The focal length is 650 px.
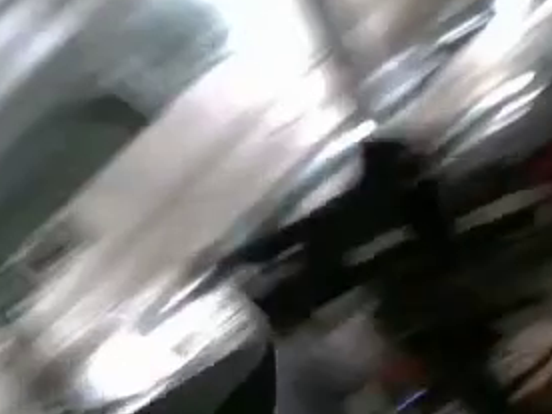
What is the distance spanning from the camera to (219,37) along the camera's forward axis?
9.391 feet

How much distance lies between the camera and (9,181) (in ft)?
9.065

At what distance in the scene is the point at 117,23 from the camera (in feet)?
8.363

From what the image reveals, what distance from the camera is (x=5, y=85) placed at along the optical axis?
231.1cm

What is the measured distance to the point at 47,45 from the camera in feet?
7.544

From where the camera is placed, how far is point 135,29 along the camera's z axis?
2.617m

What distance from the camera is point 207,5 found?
2.721m
